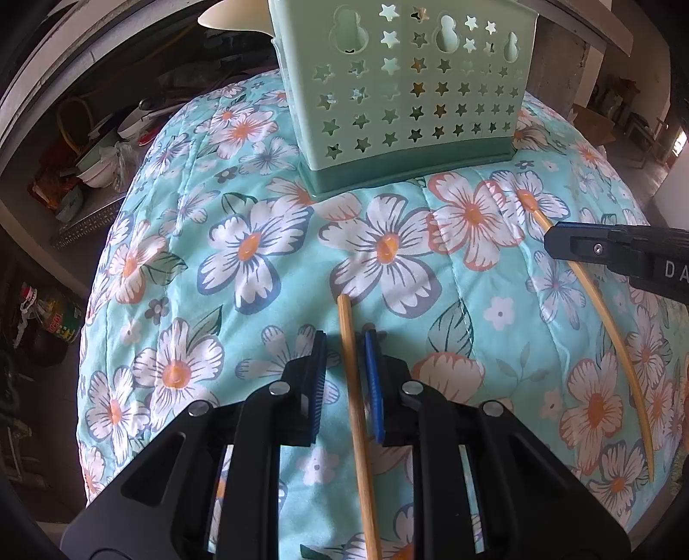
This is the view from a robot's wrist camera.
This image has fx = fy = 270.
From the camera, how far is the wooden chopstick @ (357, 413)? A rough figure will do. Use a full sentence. The camera is separated from the wooden chopstick @ (357, 413) by 10 cm.
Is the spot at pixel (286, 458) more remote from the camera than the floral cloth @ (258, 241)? no
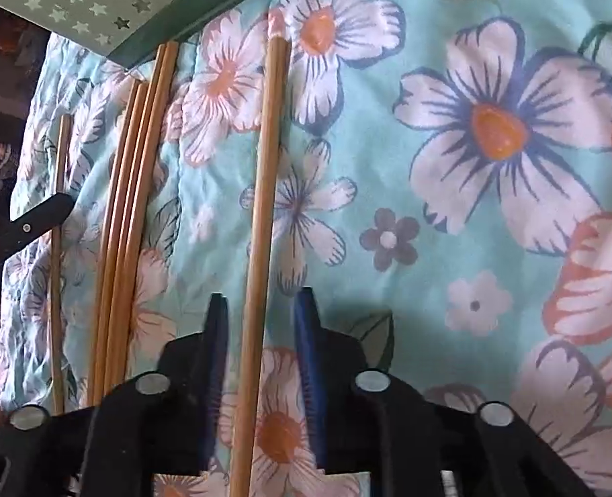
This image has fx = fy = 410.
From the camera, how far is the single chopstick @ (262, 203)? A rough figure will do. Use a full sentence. The camera is separated from the single chopstick @ (262, 203) by 14 cm.
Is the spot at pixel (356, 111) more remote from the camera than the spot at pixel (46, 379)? no
